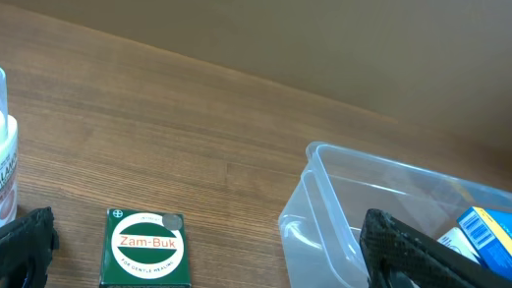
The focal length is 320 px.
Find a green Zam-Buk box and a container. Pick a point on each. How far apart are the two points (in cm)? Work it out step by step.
Green Zam-Buk box: pixel (144, 253), depth: about 23.6 cm
Container: pixel (354, 181), depth: about 31.8 cm
Offset across the image: about 19.6 cm
Depth offset = 31.8 - 23.6 = 8.2 cm
Straight-line distance = sqrt(offset across the image^2 + depth offset^2) = sqrt(19.6^2 + 8.2^2) = 21.2 cm
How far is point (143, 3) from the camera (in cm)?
56.1
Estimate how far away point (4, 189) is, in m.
0.194
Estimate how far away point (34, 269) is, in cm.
8.5
